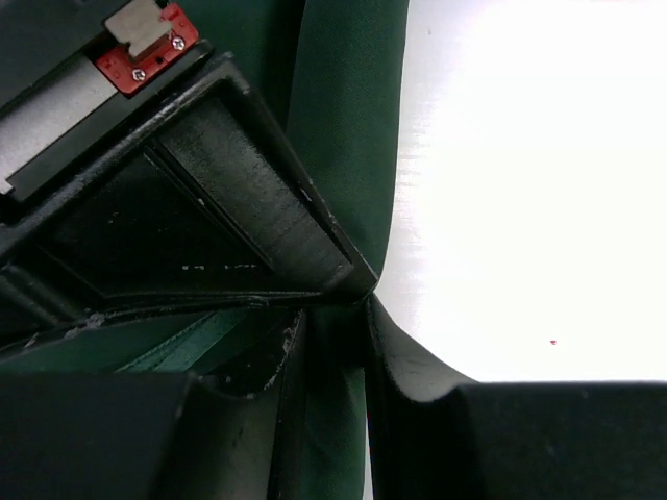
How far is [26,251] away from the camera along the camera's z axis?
0.254 ft

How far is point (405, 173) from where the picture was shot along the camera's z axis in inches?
5.91

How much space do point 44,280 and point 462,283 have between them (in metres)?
0.126

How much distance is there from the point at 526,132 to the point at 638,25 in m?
0.051

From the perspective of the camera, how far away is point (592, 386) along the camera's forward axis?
0.113 feet

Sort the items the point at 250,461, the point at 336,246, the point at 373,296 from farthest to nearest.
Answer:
the point at 373,296, the point at 336,246, the point at 250,461

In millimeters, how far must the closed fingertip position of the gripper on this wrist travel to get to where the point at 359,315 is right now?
13

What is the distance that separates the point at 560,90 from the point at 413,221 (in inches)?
2.73

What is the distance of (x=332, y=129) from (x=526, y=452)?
0.117 metres

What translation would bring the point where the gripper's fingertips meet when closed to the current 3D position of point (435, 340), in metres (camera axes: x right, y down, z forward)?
(0.038, 0.015, 0.005)

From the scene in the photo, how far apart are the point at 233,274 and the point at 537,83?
0.407ft

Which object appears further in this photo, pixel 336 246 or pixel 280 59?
pixel 280 59

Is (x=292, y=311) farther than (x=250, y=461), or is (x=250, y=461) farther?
(x=292, y=311)

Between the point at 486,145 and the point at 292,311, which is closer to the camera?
the point at 292,311

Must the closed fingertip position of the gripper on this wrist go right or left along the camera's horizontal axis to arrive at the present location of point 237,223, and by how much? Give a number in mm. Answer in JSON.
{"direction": "left", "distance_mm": 23}

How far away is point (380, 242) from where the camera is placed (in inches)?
5.57

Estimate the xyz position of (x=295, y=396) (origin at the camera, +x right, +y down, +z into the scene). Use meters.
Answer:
(-0.011, 0.038, 0.107)

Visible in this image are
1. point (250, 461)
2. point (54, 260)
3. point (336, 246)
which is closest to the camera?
point (250, 461)

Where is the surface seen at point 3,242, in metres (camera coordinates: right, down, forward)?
(-0.060, -0.002, 0.072)

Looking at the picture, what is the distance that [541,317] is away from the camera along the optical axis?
15.0cm

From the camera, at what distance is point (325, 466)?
0.467 ft

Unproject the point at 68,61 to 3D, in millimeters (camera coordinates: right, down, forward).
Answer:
(-46, -32, 68)

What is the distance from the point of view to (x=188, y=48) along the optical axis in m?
0.075

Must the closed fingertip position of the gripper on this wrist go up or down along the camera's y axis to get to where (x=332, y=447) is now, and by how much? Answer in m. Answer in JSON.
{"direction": "down", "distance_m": 0.050}

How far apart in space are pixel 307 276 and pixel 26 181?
6.7 centimetres

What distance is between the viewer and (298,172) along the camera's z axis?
97 mm

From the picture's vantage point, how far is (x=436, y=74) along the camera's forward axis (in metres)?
0.147
